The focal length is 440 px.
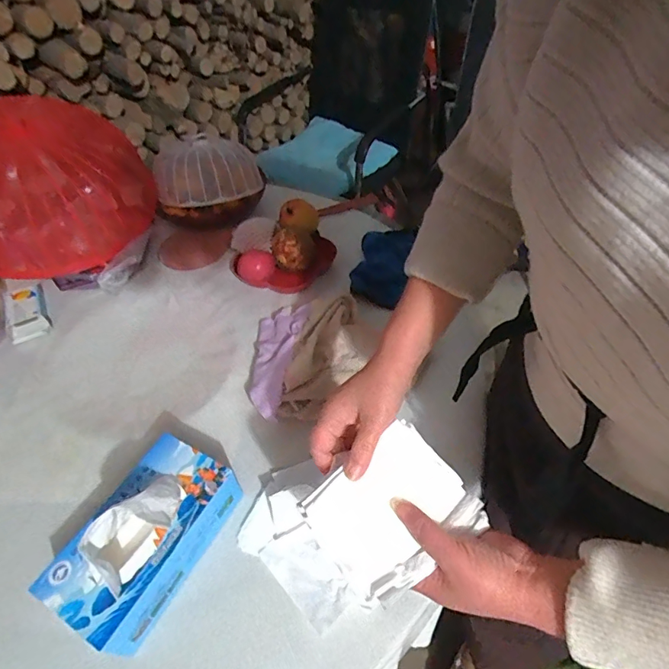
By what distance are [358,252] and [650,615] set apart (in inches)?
31.80

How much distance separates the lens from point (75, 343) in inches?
30.48

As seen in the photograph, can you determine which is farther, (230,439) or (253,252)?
(253,252)

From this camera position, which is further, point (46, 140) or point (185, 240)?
point (185, 240)

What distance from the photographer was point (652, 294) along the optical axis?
21.6 centimetres

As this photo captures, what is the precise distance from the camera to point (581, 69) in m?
0.219

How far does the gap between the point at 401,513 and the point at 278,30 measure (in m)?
1.565

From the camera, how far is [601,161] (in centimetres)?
21.6

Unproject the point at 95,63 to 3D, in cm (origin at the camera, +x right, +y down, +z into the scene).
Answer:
(-57.7, -65.4, 105.8)

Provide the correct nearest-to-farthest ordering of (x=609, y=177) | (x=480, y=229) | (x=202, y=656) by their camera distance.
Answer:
1. (x=609, y=177)
2. (x=480, y=229)
3. (x=202, y=656)

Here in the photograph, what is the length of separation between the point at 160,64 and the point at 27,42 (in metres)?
0.344

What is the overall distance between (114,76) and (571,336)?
127.9 centimetres

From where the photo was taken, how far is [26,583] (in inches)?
20.94

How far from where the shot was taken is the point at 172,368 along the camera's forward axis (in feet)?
2.472

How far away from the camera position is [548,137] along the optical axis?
0.809 ft

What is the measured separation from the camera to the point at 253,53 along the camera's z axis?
1.414 meters

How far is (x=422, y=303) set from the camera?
42.9cm

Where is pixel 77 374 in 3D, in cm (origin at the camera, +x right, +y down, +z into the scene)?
(-42.8, 6.6, 72.8)

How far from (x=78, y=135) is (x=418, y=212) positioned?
48.51 inches

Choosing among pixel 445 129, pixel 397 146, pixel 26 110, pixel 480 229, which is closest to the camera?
pixel 480 229

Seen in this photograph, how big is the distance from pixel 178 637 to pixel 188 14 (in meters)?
1.405

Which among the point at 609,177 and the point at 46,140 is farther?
the point at 46,140

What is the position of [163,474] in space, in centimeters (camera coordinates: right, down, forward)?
(-20.9, 17.1, 53.5)
